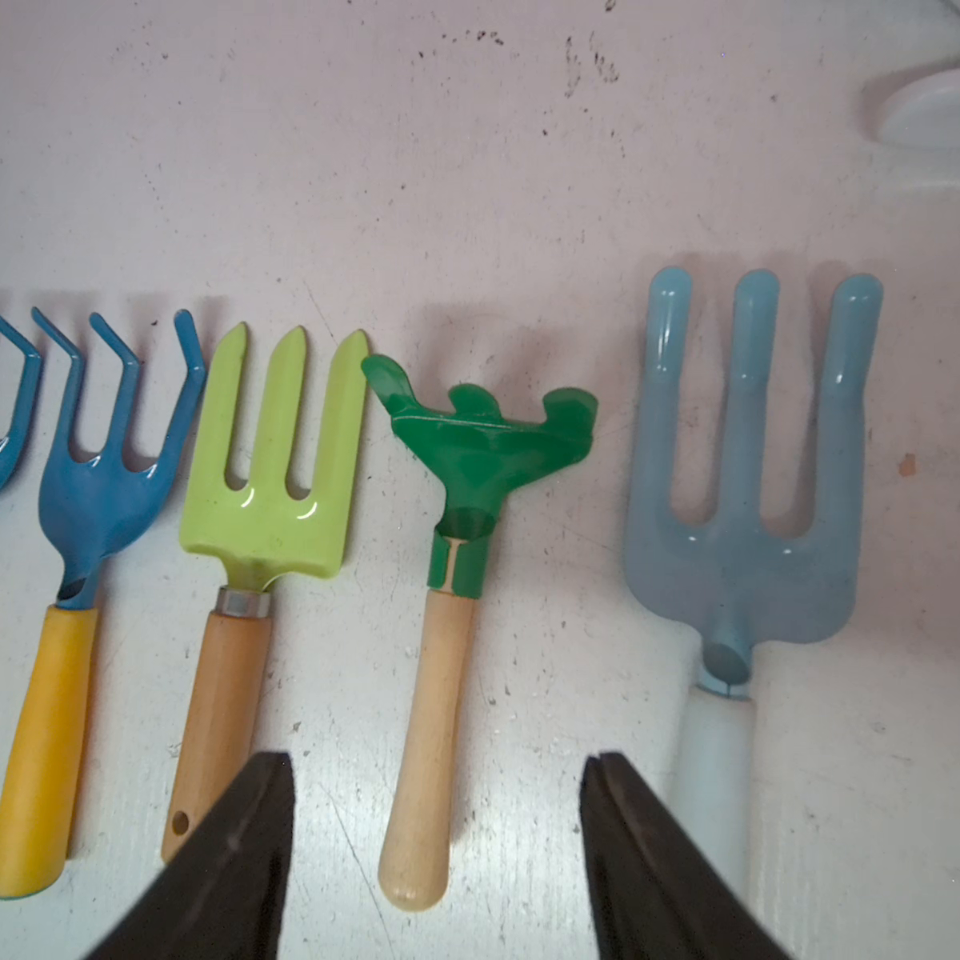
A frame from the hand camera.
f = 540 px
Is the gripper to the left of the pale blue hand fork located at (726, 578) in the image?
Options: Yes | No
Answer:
Yes
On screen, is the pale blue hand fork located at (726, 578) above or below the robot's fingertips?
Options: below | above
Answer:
above
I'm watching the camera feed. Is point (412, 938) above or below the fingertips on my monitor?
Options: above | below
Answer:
below
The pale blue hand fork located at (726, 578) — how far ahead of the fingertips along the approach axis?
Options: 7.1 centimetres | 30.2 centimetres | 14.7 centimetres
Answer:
7.1 centimetres
